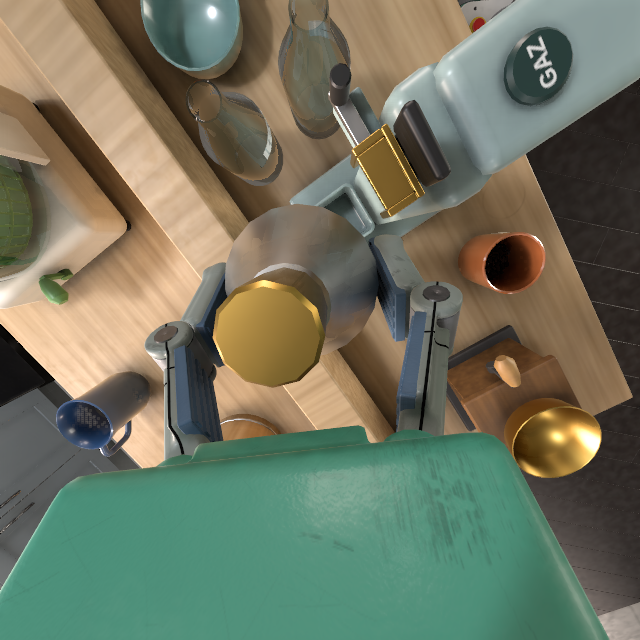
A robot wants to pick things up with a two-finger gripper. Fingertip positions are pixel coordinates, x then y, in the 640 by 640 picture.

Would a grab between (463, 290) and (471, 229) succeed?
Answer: No

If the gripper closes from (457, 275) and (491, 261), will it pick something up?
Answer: Yes

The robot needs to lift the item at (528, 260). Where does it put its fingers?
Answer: [[481, 291], [492, 230]]

